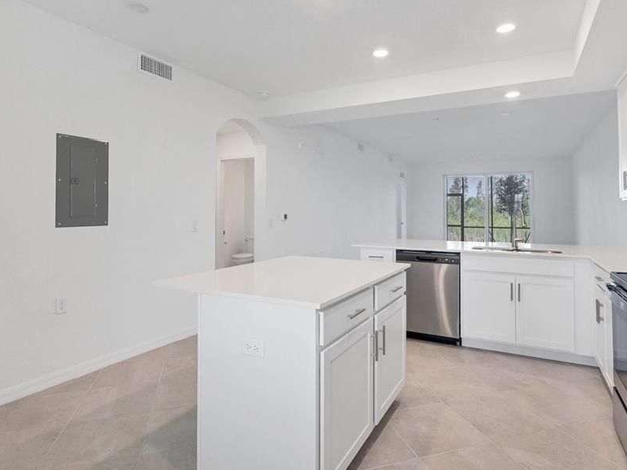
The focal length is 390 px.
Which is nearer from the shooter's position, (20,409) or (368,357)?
(368,357)

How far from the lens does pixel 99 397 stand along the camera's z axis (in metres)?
2.70

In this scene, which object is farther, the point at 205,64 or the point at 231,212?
the point at 231,212

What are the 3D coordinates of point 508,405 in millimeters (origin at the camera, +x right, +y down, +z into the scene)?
(1245, 1083, 2449)

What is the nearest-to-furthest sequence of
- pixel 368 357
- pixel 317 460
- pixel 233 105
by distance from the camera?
pixel 317 460
pixel 368 357
pixel 233 105

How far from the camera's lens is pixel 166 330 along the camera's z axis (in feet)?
12.5

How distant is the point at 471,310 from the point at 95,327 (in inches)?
124

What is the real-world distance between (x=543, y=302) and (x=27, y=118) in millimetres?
4091

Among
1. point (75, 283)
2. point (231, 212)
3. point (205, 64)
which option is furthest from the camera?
point (231, 212)

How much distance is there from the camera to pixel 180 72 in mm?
3843

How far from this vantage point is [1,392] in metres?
2.65

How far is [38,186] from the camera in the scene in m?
2.82

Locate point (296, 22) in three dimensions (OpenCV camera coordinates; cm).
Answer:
(-12, -161, 290)

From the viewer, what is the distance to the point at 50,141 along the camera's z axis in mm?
2888

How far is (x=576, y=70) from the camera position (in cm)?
304

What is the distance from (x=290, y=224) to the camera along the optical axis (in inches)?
211

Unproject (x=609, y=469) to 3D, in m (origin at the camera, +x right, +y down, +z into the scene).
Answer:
(1.41, 1.11, 1.81)

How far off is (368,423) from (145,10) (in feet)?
9.99

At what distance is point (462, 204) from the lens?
10.0 meters

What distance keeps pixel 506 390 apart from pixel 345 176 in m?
4.67

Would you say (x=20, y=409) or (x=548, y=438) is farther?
(x=20, y=409)

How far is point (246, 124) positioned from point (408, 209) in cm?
651

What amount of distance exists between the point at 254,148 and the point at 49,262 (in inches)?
112
